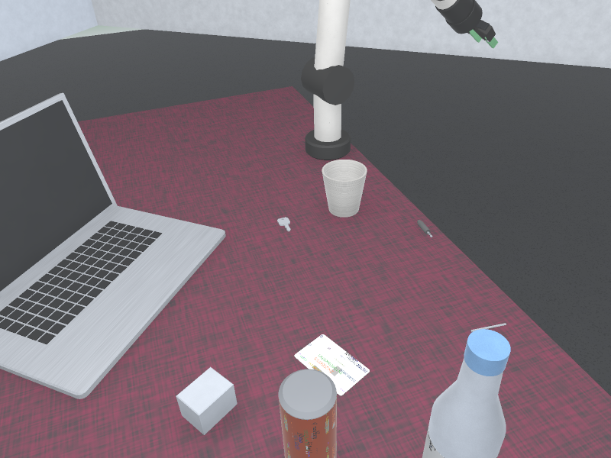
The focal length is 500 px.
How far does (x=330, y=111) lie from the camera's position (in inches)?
40.50

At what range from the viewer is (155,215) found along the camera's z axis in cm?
90.3

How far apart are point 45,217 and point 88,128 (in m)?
0.523

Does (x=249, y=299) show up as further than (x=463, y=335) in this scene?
Yes

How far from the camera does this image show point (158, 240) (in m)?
0.841

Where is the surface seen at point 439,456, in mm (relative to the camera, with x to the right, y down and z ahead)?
(113, 192, 419)

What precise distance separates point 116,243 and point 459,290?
1.840ft

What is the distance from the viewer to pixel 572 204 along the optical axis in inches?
79.67

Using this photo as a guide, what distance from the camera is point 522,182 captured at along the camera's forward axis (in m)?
2.179

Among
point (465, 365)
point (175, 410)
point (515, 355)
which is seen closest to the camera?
point (465, 365)

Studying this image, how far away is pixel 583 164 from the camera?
2285 mm

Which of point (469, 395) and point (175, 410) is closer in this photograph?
point (469, 395)

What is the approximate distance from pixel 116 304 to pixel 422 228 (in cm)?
50.6

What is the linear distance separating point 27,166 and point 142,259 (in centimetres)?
22.4

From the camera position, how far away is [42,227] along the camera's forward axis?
31.36 inches

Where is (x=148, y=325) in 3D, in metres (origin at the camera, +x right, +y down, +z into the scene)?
(-0.221, 0.136, 0.698)

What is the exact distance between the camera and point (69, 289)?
2.458ft
